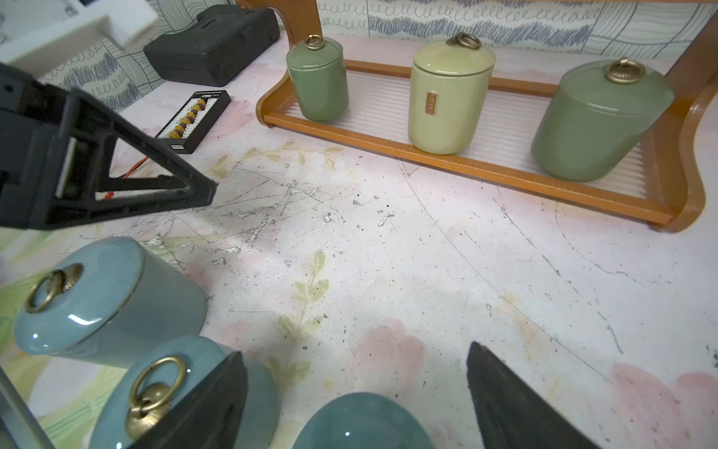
1. If a flashlight at the light blue tea canister at pixel (113, 303) were aimed straight at the sage green canister at pixel (315, 58), which way across the photo would its beam point, left or right?
1: right
2: left
1: right
2. A tray lid slides in from the camera's right side. Which is hidden last: the light blue tea canister at pixel (113, 303) or the sage green canister at pixel (315, 58)?
1: the light blue tea canister
2: the sage green canister
1: the light blue tea canister
3. If a portrait-mode effect kept the foreground crisp and blurred the background, which of the light blue tea canister at pixel (113, 303) or the sage green canister at pixel (315, 58) would end up blurrier?
1: the sage green canister
2: the light blue tea canister
1: the sage green canister
4. Sliding a ruler held flat across the picture from its bottom edge upward, which of the light blue tea canister at pixel (113, 303) or the sage green canister at pixel (315, 58) does the ruler reach first?
1: the light blue tea canister
2: the sage green canister
1: the light blue tea canister
5. If this were one lens of a stereo pair, which would show the larger disparity between left and right images: the light blue tea canister at pixel (113, 303) or the sage green canister at pixel (315, 58)?
1: the sage green canister
2: the light blue tea canister
2: the light blue tea canister
